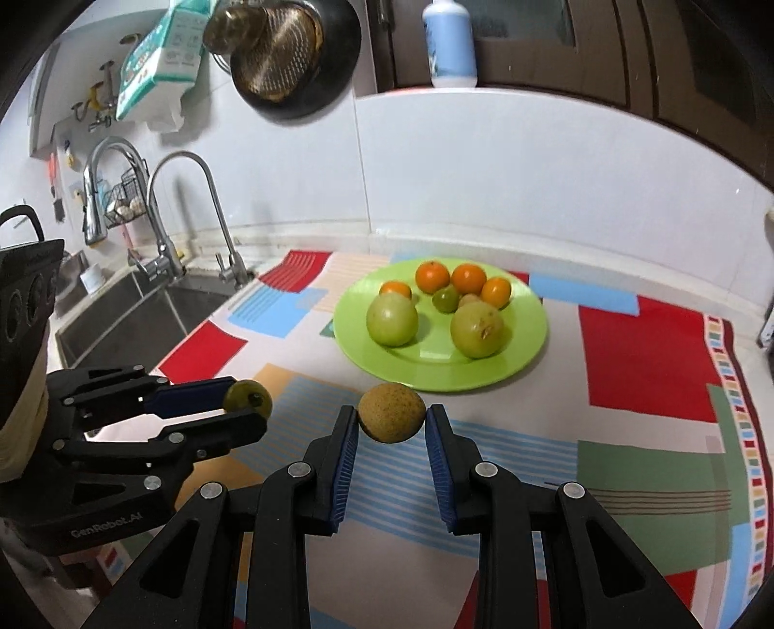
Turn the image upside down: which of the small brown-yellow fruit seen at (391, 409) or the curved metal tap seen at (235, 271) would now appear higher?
the small brown-yellow fruit
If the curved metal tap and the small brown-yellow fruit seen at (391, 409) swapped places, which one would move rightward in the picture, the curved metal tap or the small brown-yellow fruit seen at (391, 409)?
the curved metal tap
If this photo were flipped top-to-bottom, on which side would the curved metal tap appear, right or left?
left
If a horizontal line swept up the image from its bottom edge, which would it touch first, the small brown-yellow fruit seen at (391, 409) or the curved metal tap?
the small brown-yellow fruit
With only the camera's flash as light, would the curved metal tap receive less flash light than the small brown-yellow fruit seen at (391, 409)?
yes
